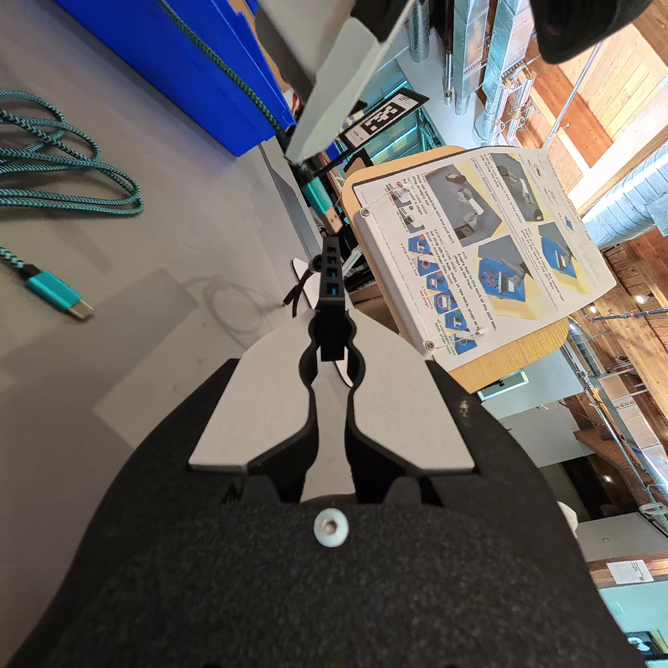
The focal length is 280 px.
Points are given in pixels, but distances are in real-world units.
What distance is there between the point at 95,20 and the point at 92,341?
1.000ft

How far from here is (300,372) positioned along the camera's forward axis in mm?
89

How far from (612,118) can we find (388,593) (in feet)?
16.067

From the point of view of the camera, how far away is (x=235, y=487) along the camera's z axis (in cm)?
6.0

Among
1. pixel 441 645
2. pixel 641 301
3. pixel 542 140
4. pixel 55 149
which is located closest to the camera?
pixel 441 645

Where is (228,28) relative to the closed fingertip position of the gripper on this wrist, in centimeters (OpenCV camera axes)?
(-10.2, -28.7, 12.9)

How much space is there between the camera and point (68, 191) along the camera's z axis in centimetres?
16.4

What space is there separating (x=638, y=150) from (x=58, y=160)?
3683 mm

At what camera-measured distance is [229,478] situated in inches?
2.39

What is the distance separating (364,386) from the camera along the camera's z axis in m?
0.084

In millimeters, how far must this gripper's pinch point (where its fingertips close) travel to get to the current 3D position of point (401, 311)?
231

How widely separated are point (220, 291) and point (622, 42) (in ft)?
14.810

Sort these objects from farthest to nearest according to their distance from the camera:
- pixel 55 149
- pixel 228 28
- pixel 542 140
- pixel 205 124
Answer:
pixel 542 140
pixel 205 124
pixel 228 28
pixel 55 149

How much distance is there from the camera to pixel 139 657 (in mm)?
37

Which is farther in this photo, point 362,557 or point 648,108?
point 648,108

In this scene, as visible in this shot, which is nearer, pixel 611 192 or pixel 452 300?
pixel 452 300

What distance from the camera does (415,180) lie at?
40.7cm

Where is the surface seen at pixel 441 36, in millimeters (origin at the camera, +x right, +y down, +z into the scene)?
(1894, -5258, 4945)

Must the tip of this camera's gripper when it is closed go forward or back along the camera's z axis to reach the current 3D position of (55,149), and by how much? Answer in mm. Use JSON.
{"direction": "forward", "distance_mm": 24}

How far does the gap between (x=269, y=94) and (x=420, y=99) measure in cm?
94.9

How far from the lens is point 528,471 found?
0.062 m

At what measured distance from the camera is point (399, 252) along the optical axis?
0.380 m

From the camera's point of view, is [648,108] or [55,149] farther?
[648,108]

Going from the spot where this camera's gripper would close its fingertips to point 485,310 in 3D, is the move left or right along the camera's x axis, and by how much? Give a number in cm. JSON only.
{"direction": "right", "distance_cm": 20.7}

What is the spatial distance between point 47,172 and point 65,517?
17.9 cm

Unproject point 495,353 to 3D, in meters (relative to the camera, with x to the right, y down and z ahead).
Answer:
(0.214, 0.026, 0.371)

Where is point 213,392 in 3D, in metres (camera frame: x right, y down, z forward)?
(-0.035, 0.017, 0.081)
